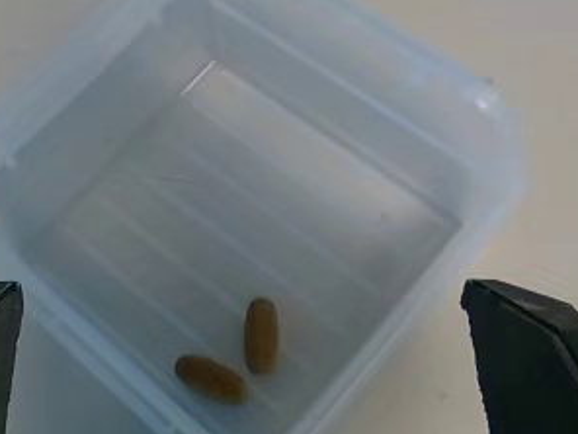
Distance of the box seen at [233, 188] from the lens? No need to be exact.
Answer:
around 8 inches
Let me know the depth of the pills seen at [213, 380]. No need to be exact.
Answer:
around 7 inches
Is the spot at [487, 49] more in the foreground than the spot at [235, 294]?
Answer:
no
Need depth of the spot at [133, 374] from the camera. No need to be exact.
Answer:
around 7 inches
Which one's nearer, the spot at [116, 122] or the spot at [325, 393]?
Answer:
the spot at [325, 393]
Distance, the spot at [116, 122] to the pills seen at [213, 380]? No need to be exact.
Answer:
around 3 inches
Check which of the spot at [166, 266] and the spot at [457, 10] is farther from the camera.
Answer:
the spot at [457, 10]
